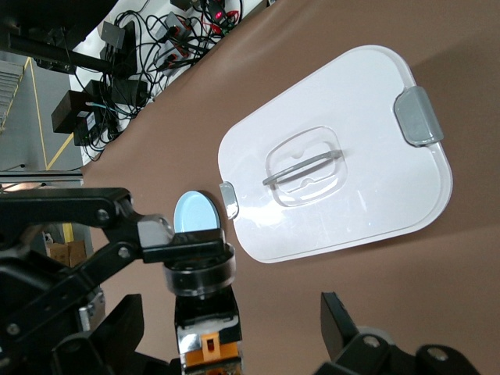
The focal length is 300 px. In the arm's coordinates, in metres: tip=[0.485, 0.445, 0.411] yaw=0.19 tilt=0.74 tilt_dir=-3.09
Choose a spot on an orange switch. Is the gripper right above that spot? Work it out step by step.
Orange switch: pixel (210, 354)
Spot straight below the gripper: (232, 298)
Offset right in the picture ≈ 0.001 m
Offset up in the picture ≈ -0.024 m
Picture right, in the arm's axes = (cos(yaw), sin(yaw)) = (cos(0.19), sin(0.19)) = (0.982, 0.189)
Picture up, in the arm's axes = (-sin(yaw), cos(yaw)) = (-0.189, 0.982)
Move = offset right × picture right + offset up × picture up = 0.001 × (0.982, 0.189) + (-0.024) × (-0.189, 0.982) = (0.006, -0.023) m
New position = tip + move = (0.485, 0.445) + (0.006, -0.023) = (0.491, 0.422) m
Distance to move = √(0.006² + (-0.023)²) = 0.024 m
Lined up (within 0.02 m)? 0.024 ≥ 0.02, so no
